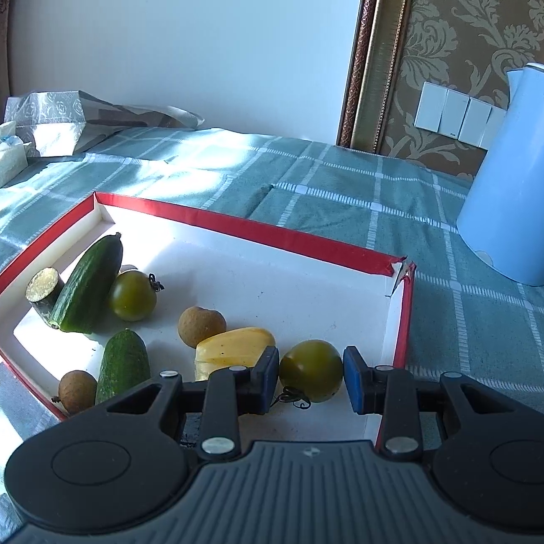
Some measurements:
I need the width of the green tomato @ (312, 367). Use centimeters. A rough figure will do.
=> 3 cm.
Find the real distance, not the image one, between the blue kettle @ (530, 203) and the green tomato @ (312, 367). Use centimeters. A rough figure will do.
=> 28 cm.
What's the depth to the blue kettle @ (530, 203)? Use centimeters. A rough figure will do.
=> 26 cm.
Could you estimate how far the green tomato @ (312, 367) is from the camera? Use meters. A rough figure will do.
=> 0.13 m.
